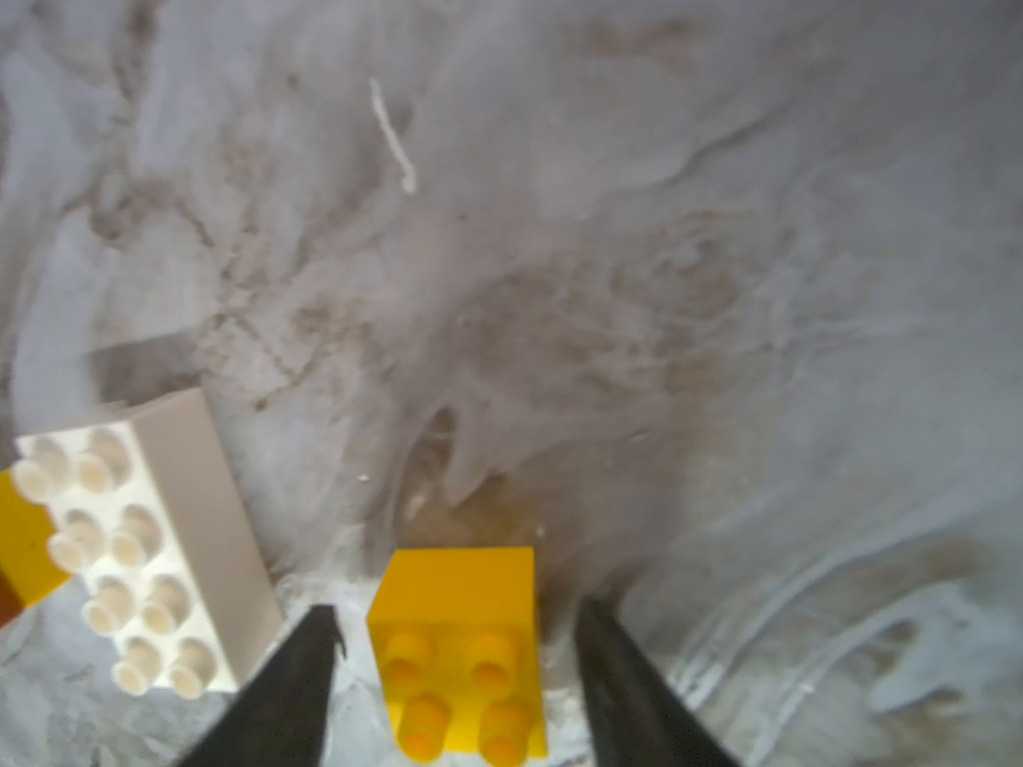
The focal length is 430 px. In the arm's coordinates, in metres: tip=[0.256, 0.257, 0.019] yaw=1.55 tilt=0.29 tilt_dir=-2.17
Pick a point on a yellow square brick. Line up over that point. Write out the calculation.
Yellow square brick: pixel (456, 672)
Where the gripper would land: (462, 626)
Error right in the picture: about 0.002 m
Error up in the picture: about 0.002 m
Picture right, in the arm's axes = (cos(yaw), sin(yaw)) = (cos(1.55), sin(1.55)) = (0.021, 1.000)
Picture up, in the arm's axes = (-sin(yaw), cos(yaw)) = (-1.000, 0.021)
Move = error right * picture right + error up * picture up = 0.002 * (0.021, 1.000) + 0.002 * (-1.000, 0.021) = (-0.002, 0.002) m
Target = tip + move = (0.256, 0.257) + (-0.002, 0.002) = (0.254, 0.259) m
Distance to move = sqrt((-0.002)^2 + 0.002^2) = 0.003 m
Already lined up (within 0.02 m)? 0.003 < 0.02, so yes
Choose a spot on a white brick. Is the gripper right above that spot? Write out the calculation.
White brick: pixel (153, 565)
Where the gripper would land: (462, 626)
Error right in the picture: about -0.065 m
Error up in the picture: about 0.014 m
Picture right, in the arm's axes = (cos(yaw), sin(yaw)) = (cos(1.55), sin(1.55)) = (0.021, 1.000)
Picture up, in the arm's axes = (-sin(yaw), cos(yaw)) = (-1.000, 0.021)
Move = error right * picture right + error up * picture up = -0.065 * (0.021, 1.000) + 0.014 * (-1.000, 0.021) = (-0.015, -0.065) m
Target = tip + move = (0.256, 0.257) + (-0.015, -0.065) = (0.241, 0.192) m
Distance to move = sqrt((-0.015)^2 + (-0.065)^2) = 0.067 m
Lined up (within 0.02 m)? 0.067 >= 0.02, so no
